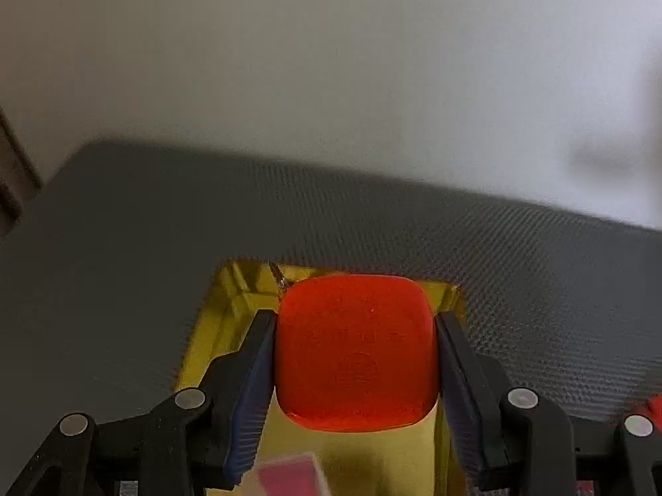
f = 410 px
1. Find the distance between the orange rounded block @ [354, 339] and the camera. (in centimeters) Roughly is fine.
It's about 10 centimeters away.
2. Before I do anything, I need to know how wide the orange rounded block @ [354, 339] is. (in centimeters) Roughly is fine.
I'd say 4 centimeters.
